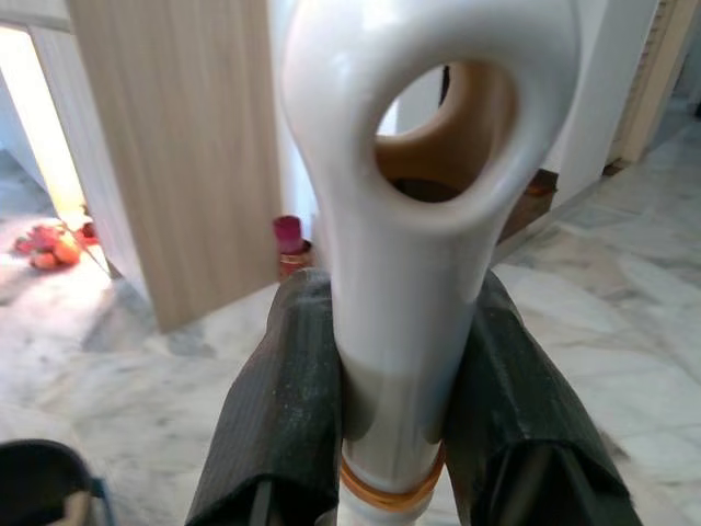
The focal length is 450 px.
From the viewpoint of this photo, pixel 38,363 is 112.6 cm away.
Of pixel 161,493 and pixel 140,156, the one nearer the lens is pixel 161,493.
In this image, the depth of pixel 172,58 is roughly 95.1 cm.
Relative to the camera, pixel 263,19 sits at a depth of 104.4 cm.
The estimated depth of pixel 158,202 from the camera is 106.1 cm.
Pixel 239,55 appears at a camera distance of 104.4 cm.
